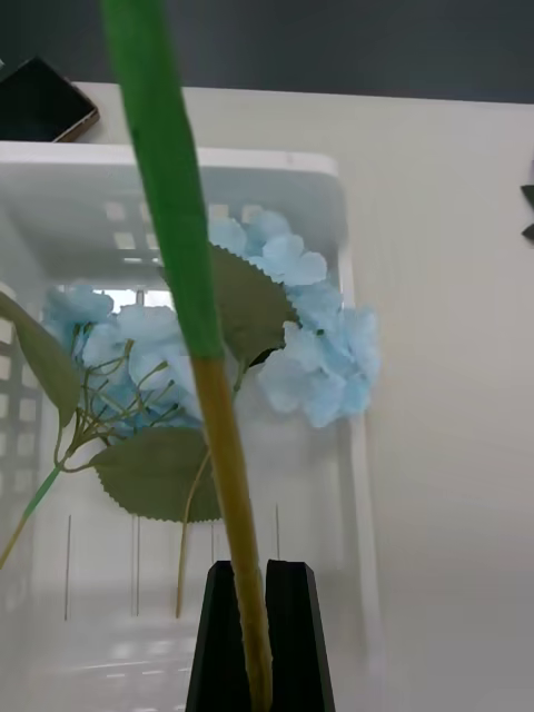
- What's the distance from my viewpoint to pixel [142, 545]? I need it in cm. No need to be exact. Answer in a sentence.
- By my estimate, pixel [142, 545] is 33 cm from the camera.
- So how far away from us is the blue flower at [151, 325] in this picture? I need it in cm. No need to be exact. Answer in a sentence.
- The distance between the lens and the blue flower at [151, 325] is 31 cm.
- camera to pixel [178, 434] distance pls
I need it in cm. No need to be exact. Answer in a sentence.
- The range from the camera to pixel [178, 434] is 32 cm.
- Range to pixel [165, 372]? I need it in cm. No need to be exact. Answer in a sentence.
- The estimated depth of pixel [165, 372] from the camera is 31 cm.
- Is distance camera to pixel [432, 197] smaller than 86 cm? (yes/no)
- Yes.
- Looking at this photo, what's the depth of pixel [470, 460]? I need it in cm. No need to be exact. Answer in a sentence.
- In this image, the depth of pixel [470, 460] is roughly 39 cm.
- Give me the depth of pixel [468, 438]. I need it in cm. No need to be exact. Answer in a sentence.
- The distance between the lens and pixel [468, 438] is 39 cm.
